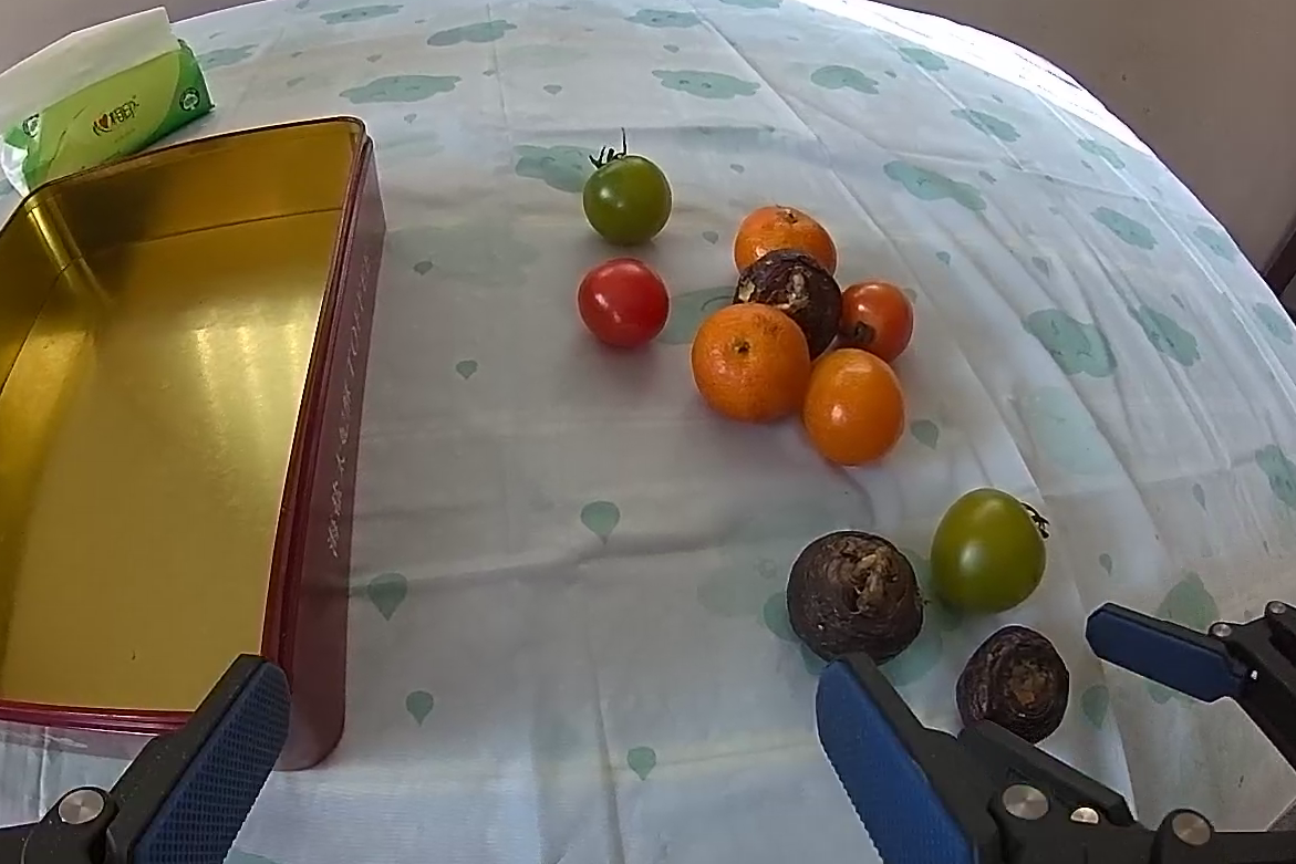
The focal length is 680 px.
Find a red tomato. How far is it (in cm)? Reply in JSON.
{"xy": [623, 299], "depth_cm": 22.1}
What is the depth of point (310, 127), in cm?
24.2
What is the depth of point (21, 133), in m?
0.273
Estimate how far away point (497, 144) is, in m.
0.318
